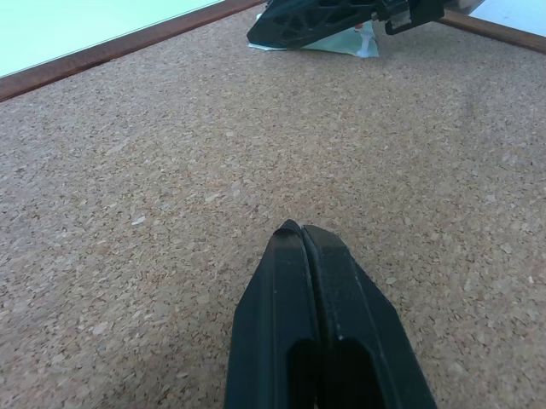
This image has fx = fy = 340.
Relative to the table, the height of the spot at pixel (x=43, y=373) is 0.000 m.
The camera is 0.089 m above the table.
